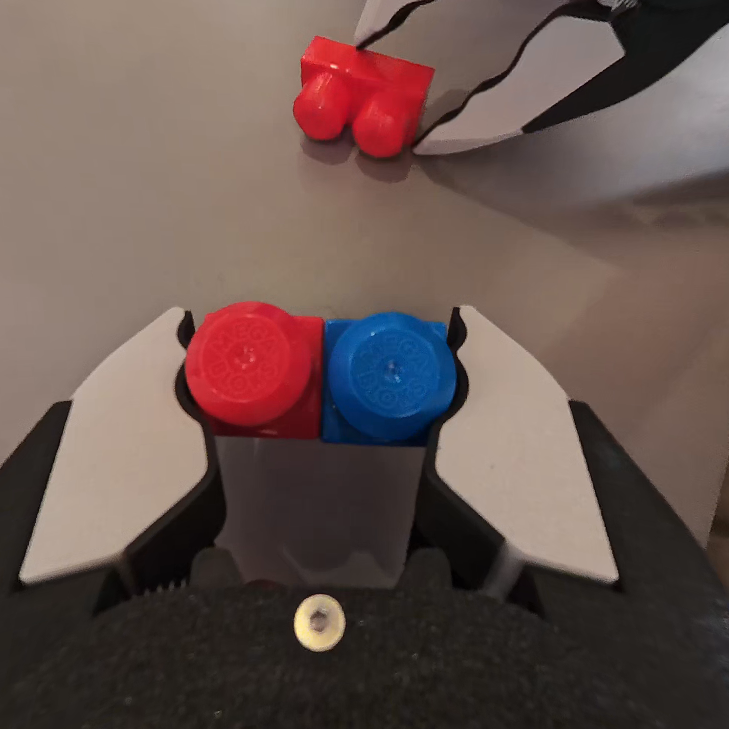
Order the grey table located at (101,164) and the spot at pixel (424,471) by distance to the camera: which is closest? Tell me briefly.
The spot at pixel (424,471).
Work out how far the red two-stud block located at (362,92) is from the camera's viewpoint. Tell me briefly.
Somewhere near 19.3 cm.
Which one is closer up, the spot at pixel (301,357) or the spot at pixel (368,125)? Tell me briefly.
The spot at pixel (301,357).
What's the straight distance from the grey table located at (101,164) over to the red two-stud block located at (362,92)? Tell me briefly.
I'd say 13.9 cm.
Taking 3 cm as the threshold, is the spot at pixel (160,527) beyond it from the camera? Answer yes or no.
Yes.
